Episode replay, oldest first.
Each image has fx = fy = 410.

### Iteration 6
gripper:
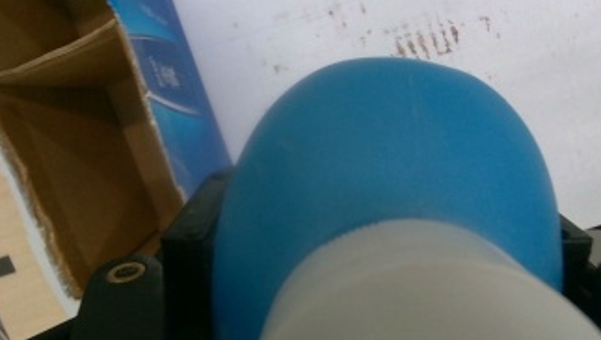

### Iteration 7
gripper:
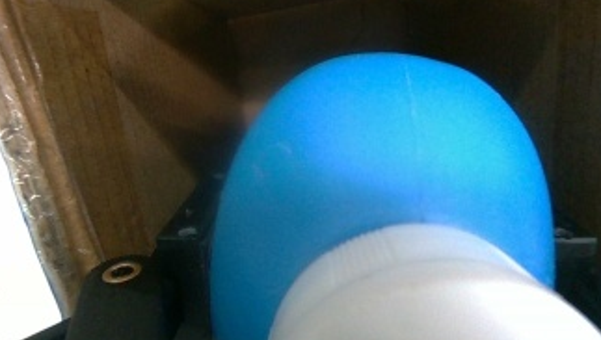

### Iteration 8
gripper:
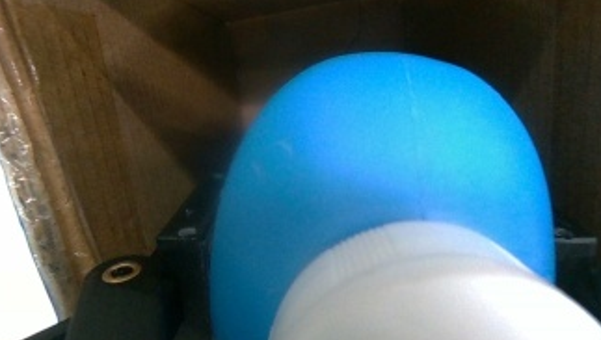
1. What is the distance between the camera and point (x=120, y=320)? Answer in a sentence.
The camera sees point (x=120, y=320) at a depth of 7.0 cm.
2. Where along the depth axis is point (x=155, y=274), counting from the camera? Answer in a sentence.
The camera is separated from point (x=155, y=274) by 8.0 cm.
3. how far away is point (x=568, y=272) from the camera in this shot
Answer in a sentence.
Point (x=568, y=272) appears at a camera distance of 8.4 cm.
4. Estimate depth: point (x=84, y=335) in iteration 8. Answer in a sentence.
From the look of it, point (x=84, y=335) in iteration 8 is 6.7 cm from the camera.
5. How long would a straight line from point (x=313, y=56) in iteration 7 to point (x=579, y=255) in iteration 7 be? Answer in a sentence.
The actual distance between point (x=313, y=56) in iteration 7 and point (x=579, y=255) in iteration 7 is close to 16.8 cm.
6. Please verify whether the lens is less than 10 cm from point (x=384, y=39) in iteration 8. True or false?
false
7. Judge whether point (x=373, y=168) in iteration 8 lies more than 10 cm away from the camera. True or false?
false
